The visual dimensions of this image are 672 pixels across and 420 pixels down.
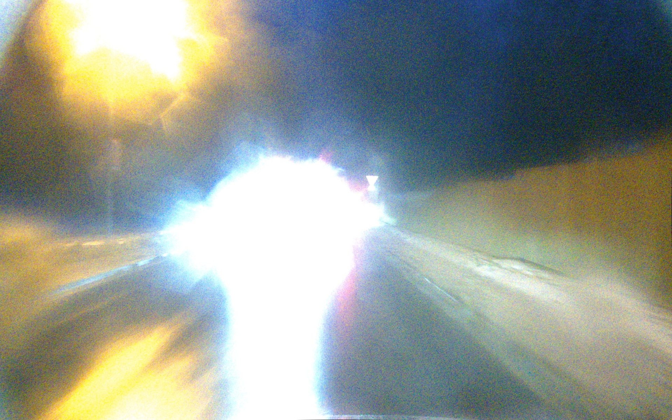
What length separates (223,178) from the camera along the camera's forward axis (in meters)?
39.7

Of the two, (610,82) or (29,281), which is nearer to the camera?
(29,281)

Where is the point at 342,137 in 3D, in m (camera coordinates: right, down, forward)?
(0.06, -4.70, 40.17)

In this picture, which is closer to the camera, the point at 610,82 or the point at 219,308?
the point at 219,308

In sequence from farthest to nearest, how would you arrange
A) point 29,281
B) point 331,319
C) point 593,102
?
point 593,102 → point 29,281 → point 331,319

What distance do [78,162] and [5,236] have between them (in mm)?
32664

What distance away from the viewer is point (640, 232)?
27.4 feet

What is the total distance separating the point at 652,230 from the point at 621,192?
106 cm

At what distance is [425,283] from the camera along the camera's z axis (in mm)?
10986

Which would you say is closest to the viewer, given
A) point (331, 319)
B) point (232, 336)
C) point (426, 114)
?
point (232, 336)

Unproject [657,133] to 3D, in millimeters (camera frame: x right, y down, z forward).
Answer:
(11025, -2428, 19750)

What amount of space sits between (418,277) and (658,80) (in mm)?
29540

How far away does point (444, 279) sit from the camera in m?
11.2

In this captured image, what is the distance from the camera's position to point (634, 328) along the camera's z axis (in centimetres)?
657

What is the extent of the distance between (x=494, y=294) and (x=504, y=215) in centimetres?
566

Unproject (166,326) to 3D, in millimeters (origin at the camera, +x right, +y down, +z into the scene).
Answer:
(-2183, 1422, 7031)

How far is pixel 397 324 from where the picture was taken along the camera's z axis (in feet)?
24.2

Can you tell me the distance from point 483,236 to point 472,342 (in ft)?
34.6

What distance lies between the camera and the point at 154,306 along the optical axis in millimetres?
8342

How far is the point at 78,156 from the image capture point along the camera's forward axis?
169ft

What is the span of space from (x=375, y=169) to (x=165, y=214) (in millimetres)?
23173

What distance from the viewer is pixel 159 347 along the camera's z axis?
613 cm

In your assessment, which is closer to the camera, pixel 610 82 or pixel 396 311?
pixel 396 311
